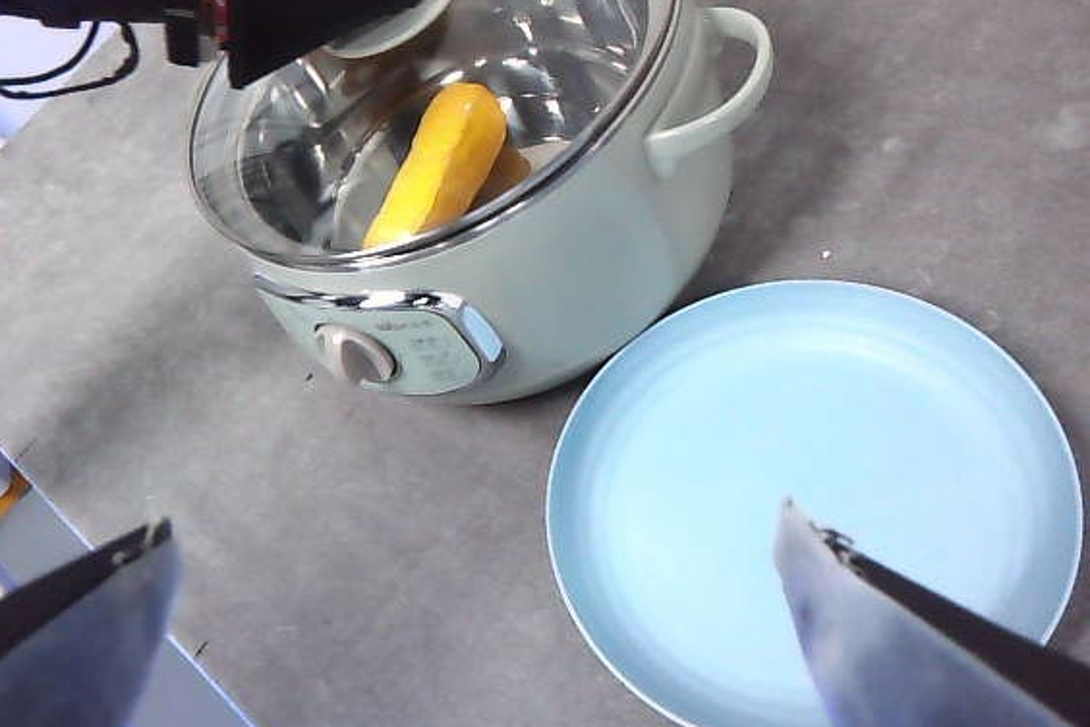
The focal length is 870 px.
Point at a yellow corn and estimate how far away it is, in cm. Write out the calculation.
Pixel: (460, 134)
Endpoints: (406, 158), (476, 192)
Size in the image = √((476 - 406)² + (192 - 158)²) = 78 px
Physical size ≈ 3.9 cm
Depth = focal length · physical size / size in the image = 870 · 3.9 / 78 = 43.5 cm
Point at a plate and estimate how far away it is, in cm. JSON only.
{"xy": [851, 401], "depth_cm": 37.9}
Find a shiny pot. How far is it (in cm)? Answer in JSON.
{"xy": [573, 18], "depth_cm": 43.7}
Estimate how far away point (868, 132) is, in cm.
45.3
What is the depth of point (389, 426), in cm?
47.1
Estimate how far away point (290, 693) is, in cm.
41.3
